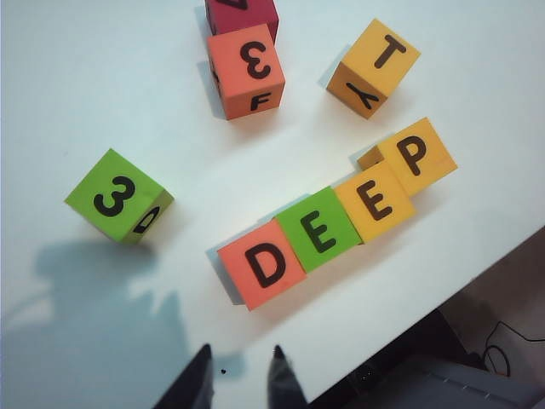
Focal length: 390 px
- What distance is the dark red block at pixel (243, 14) from the camera at?
- 312 mm
- For the loose green block at pixel (120, 196) and the surface at (254, 160), whose distance to the camera is larger?
- The surface at (254, 160)
- How much distance separates the camera from the surface at (182, 158)?
- 340 mm
- Which is the more faraway one, the surface at (341, 245) or the surface at (352, 265)?
- The surface at (352, 265)
- i need the depth for the surface at (82, 67)
- 341 mm
- Please tell me the depth of the surface at (431, 239) as seen from the camera.
- 357 mm
